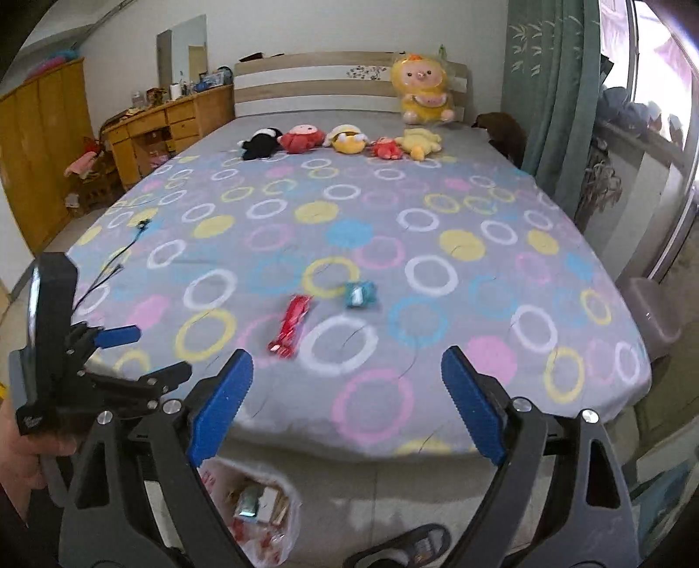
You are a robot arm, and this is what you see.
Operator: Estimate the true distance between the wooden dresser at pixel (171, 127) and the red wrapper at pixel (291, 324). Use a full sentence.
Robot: distance from the wooden dresser at pixel (171, 127) to the red wrapper at pixel (291, 324) is roughly 201.8 centimeters
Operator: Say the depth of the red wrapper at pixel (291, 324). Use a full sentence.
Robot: The red wrapper at pixel (291, 324) sits 37.9 centimeters from the camera.
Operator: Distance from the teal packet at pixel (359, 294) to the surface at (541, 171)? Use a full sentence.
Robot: A string stretched from the surface at (541, 171) to the teal packet at pixel (359, 294) would measure 126.8 centimeters.
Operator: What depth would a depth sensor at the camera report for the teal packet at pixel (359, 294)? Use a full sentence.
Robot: From the lens, the teal packet at pixel (359, 294) is about 43.4 centimeters away.
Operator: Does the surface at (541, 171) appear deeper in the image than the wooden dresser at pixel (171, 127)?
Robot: No
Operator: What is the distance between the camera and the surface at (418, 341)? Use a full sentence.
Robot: Seen from the camera, the surface at (418, 341) lies at a depth of 38.5 centimeters.
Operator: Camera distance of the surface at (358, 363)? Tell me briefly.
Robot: The surface at (358, 363) sits 35.7 centimeters from the camera.
